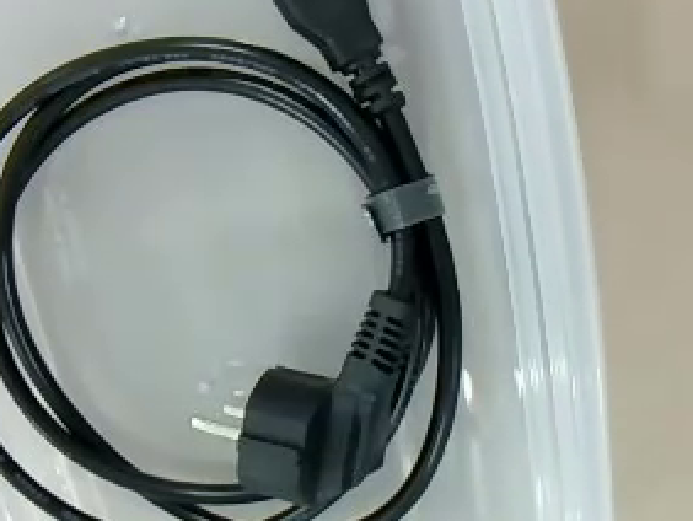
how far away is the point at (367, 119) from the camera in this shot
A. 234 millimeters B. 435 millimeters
A. 234 millimeters
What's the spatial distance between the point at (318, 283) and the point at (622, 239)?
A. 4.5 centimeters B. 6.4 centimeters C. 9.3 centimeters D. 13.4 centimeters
C. 9.3 centimeters
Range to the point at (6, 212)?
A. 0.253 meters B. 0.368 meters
A. 0.253 meters
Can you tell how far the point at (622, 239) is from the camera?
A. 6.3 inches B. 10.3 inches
B. 10.3 inches
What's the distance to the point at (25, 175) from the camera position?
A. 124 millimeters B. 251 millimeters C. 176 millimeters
B. 251 millimeters
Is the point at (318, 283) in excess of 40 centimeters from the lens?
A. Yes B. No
B. No
